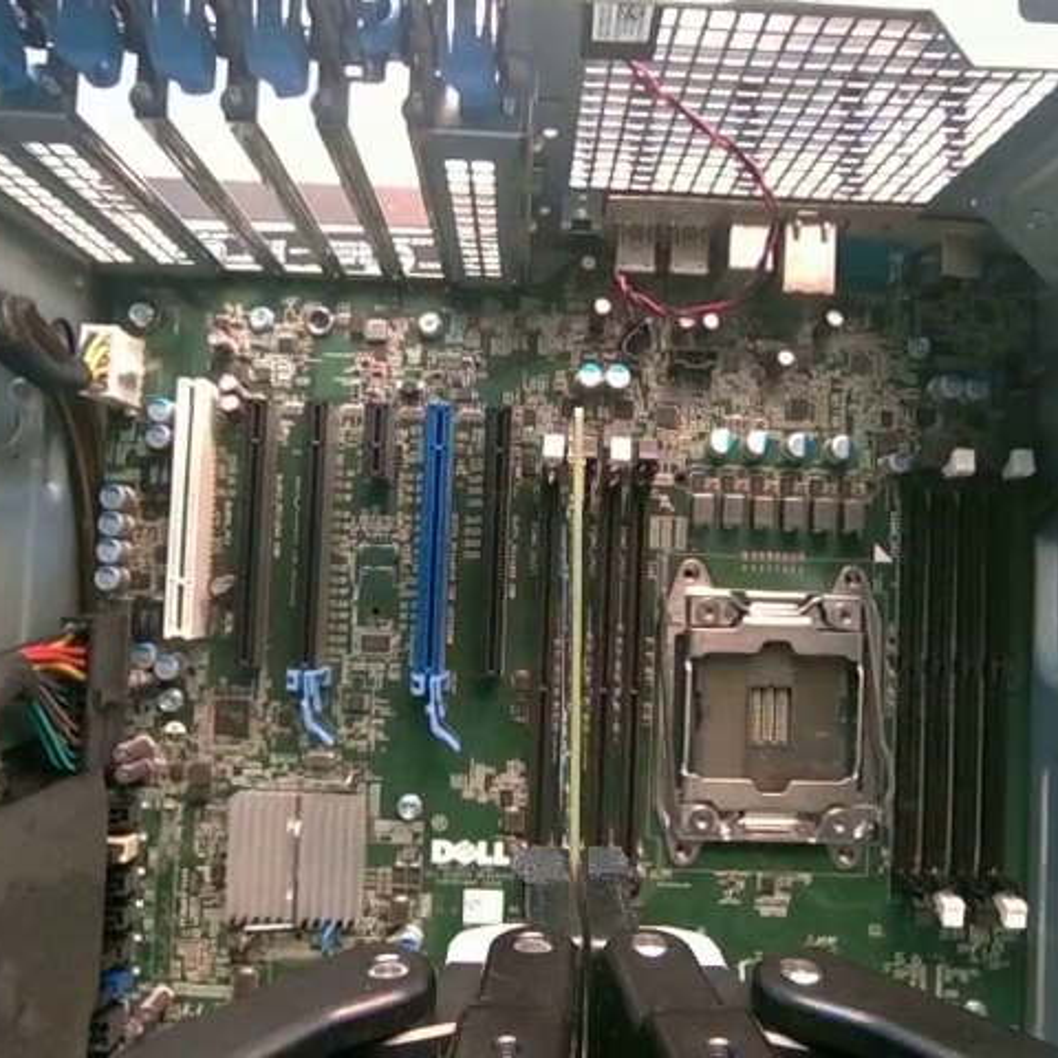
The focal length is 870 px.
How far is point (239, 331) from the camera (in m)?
0.30
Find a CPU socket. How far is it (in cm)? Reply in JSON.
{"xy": [770, 726], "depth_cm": 29.6}
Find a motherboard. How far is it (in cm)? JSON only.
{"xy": [486, 574], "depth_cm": 29.4}
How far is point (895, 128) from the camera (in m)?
0.22
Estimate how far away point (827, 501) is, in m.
0.30
